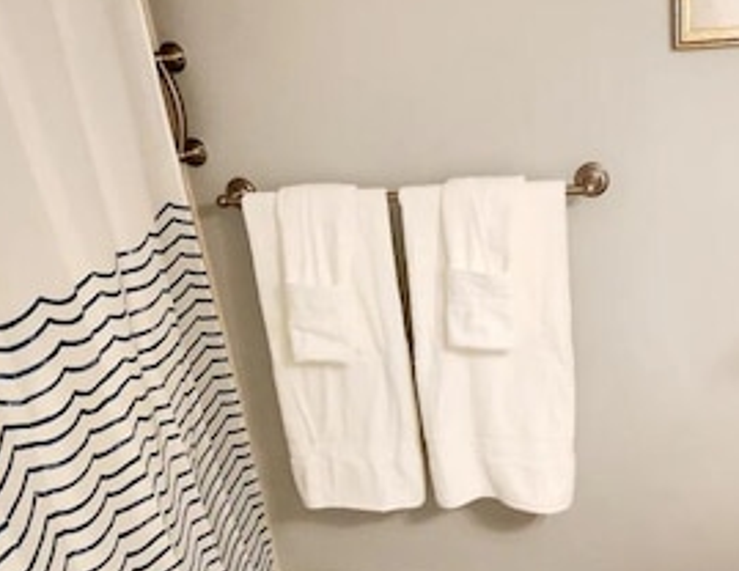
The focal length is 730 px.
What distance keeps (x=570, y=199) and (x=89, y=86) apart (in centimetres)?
86

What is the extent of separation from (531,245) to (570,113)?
0.26 meters

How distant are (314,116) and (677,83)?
0.73 m

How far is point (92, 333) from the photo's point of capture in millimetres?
1288

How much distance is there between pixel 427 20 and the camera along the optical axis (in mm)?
1414

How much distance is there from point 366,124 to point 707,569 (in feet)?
4.10

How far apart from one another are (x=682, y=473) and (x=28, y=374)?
1233mm

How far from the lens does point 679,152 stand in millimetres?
1298

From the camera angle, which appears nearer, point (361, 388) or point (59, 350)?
point (59, 350)

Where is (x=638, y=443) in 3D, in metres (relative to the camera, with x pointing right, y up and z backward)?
(0.60, -0.35, -1.52)

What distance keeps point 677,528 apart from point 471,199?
89 cm

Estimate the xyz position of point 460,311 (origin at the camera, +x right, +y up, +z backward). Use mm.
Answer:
(192, -52, -1442)

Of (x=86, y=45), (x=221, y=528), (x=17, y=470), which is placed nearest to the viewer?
(x=17, y=470)

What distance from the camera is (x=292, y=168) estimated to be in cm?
162

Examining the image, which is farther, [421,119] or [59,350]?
[421,119]

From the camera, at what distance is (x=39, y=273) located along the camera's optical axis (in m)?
1.21

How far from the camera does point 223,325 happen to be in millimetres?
1798

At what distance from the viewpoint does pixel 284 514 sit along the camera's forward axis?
1956mm

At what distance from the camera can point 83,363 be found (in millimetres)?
1265

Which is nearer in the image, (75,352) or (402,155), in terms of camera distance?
(75,352)

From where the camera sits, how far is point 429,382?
153 centimetres

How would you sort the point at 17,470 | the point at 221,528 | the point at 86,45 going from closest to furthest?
1. the point at 17,470
2. the point at 86,45
3. the point at 221,528

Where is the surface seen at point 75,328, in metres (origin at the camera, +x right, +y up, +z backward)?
(-0.42, -0.07, -1.26)
